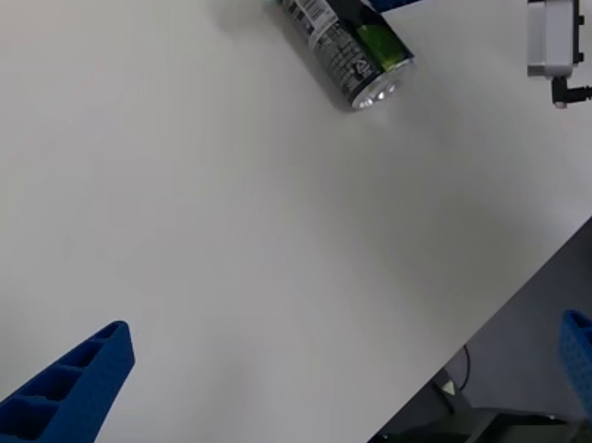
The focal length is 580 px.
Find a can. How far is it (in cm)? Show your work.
Position in the image: (364, 59)
Endpoints: (317, 60), (379, 13)
Size in pixels = sqrt((379 - 317)^2 + (60 - 13)^2) = 78 px
Real size: about 5.2 cm
Depth = focal length * real size / size in pixels = 580 * 5.2 / 78 = 38.7 cm
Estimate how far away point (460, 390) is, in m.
1.204
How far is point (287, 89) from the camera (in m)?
0.382
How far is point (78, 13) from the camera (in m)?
0.345
